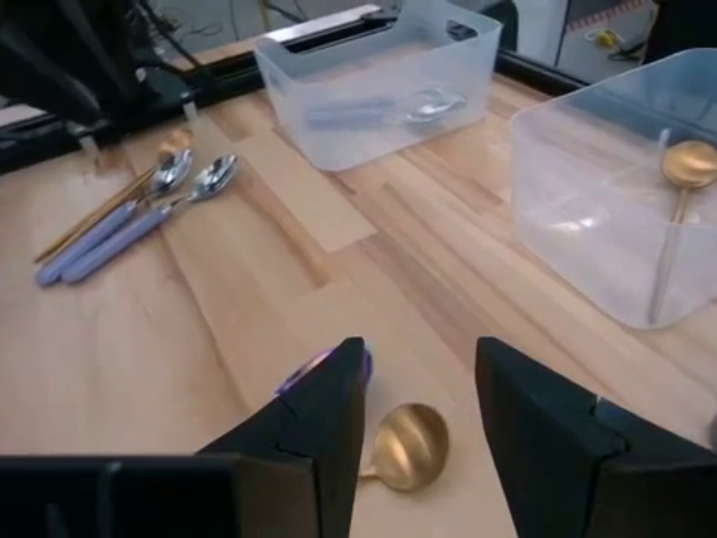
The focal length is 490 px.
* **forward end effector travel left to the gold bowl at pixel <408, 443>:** 82 millimetres.
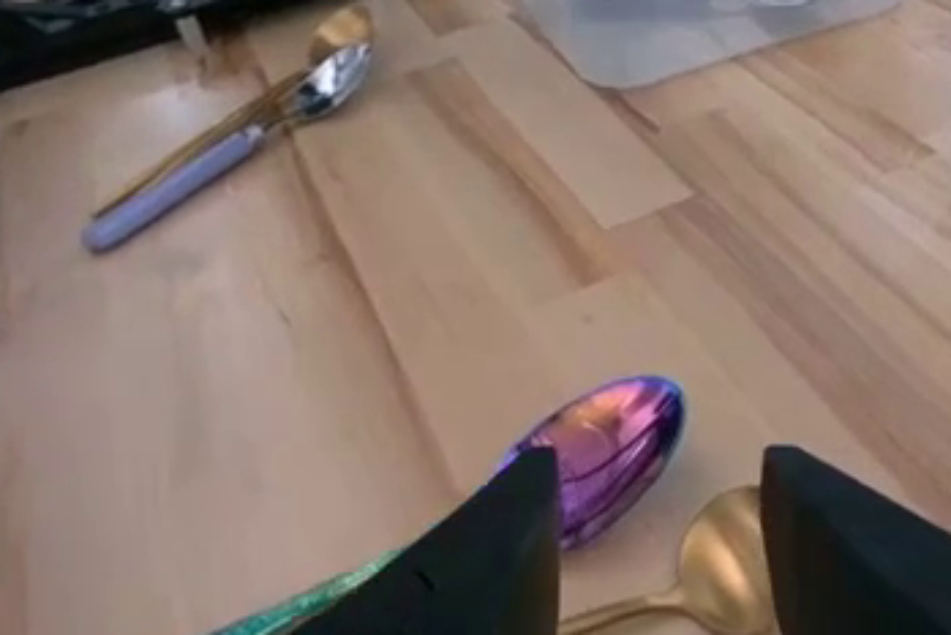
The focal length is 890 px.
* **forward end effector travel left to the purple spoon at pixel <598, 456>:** 113 millimetres.
